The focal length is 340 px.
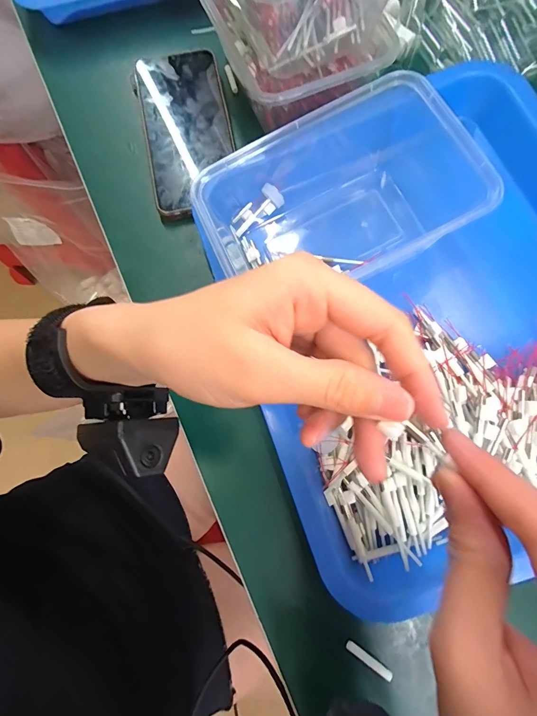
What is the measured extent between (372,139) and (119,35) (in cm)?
29.4

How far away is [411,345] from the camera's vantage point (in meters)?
0.126

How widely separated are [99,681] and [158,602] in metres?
0.080

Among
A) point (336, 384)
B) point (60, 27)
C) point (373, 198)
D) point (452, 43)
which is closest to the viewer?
point (336, 384)

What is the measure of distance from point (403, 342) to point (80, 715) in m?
0.468

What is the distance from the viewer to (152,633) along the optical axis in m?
0.378

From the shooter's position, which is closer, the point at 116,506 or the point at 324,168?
the point at 324,168

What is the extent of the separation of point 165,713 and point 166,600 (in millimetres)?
98

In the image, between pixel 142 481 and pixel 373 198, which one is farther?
pixel 142 481

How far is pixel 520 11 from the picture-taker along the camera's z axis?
321 mm

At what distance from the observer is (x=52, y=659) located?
0.338 m

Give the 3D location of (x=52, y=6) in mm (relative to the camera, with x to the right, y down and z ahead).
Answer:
(-206, -335, 328)

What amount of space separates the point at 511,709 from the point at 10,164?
96.9cm

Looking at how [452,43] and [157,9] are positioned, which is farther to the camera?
[157,9]

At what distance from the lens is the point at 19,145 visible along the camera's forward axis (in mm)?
644

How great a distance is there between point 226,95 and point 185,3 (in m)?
0.117

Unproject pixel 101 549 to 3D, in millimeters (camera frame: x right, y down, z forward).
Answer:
(-185, 212, 382)

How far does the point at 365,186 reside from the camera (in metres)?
0.279

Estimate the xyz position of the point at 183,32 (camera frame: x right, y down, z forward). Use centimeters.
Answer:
(-8.7, -33.3, 35.2)

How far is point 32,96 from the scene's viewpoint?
55.8 cm

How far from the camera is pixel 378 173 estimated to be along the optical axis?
277 millimetres

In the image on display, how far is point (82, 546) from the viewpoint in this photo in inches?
14.65

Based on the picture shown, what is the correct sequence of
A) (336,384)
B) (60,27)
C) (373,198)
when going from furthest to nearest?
(60,27) > (373,198) > (336,384)
